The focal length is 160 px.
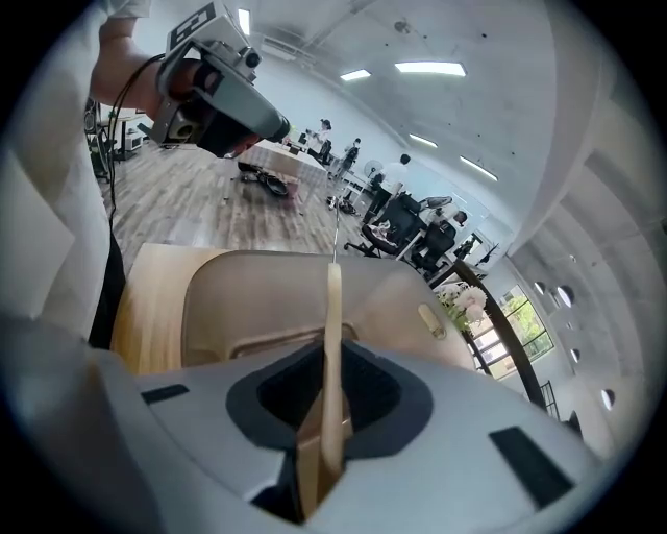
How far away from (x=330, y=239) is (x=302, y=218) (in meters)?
0.532

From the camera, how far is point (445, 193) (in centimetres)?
393.7

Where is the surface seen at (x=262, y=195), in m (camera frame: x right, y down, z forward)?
(-1.085, -1.059, 2.151)

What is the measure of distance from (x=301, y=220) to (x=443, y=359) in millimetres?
2255

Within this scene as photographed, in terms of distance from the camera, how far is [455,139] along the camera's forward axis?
3059 millimetres

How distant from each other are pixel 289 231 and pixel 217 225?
2.720 feet

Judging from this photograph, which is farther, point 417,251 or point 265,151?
point 417,251

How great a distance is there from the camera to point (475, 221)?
3.375m

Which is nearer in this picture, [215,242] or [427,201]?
[215,242]

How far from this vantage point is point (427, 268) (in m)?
2.197

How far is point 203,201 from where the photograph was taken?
1471 millimetres

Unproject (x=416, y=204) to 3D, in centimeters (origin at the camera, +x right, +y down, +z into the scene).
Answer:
(118.1, -85.9, 200.5)

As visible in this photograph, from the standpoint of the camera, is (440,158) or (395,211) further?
(440,158)

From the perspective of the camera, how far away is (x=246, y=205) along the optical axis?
1.805 meters

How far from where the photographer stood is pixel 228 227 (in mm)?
1437

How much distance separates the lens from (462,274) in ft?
2.508

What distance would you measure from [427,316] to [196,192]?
8.166 ft
